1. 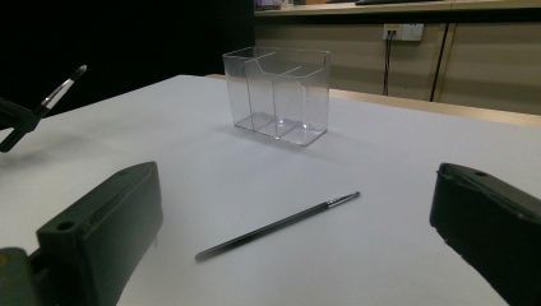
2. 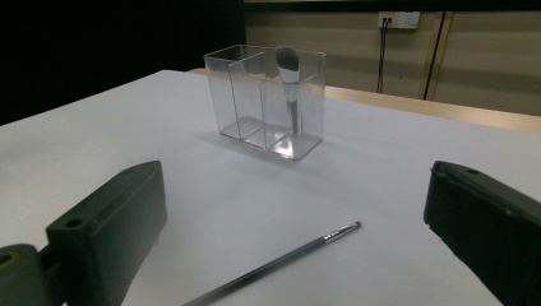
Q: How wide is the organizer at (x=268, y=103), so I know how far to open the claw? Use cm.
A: 13.2 cm
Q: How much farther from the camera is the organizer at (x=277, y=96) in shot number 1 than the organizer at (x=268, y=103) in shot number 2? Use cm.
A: 4.2 cm
